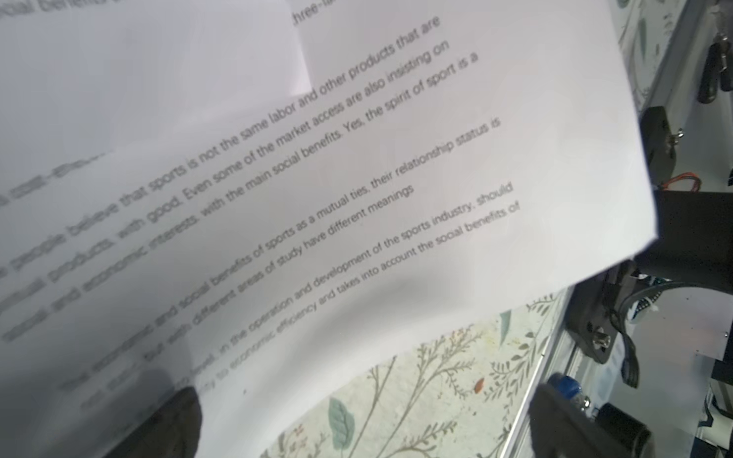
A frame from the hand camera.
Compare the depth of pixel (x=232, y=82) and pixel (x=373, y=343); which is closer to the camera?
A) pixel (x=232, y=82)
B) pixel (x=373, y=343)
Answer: A
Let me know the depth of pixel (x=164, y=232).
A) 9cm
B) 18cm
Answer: A
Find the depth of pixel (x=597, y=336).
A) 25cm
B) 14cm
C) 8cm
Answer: A
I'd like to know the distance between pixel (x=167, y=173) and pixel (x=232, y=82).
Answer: 3cm.
